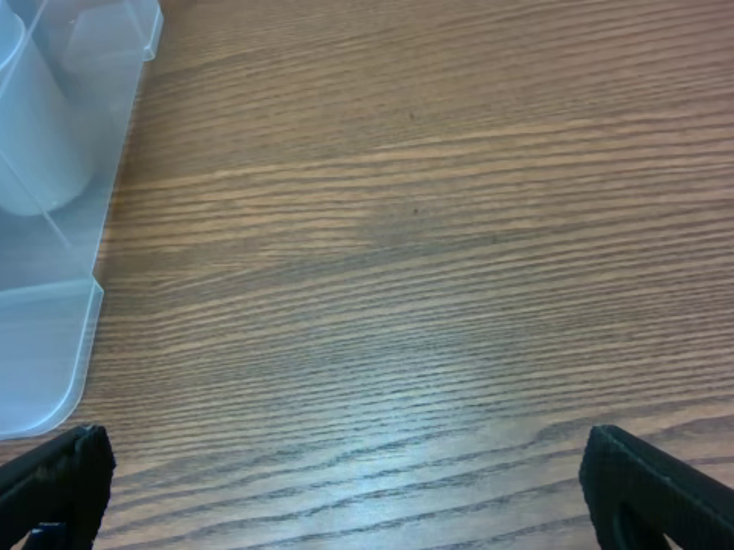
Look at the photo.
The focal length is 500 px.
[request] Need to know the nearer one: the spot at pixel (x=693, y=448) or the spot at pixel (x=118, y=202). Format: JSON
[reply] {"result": "spot at pixel (x=693, y=448)"}
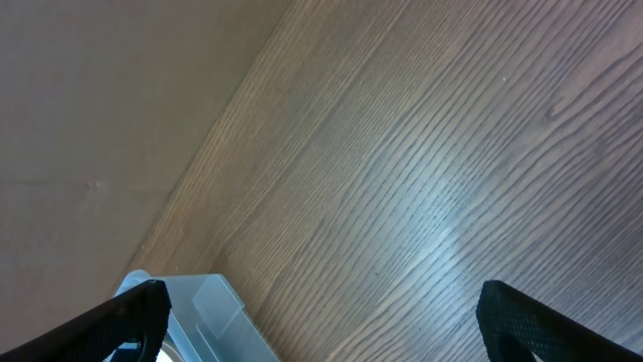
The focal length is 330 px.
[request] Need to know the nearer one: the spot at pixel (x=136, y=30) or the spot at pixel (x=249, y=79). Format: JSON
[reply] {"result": "spot at pixel (x=136, y=30)"}
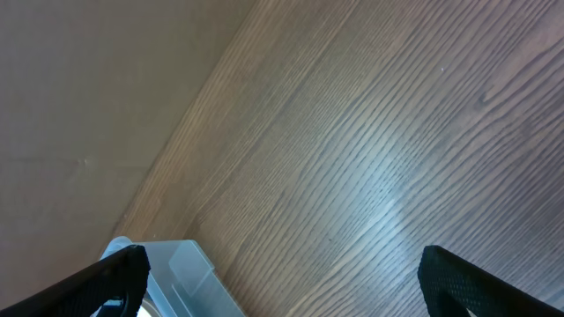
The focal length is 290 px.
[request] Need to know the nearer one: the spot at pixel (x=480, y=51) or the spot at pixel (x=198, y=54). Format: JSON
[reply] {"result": "spot at pixel (x=480, y=51)"}
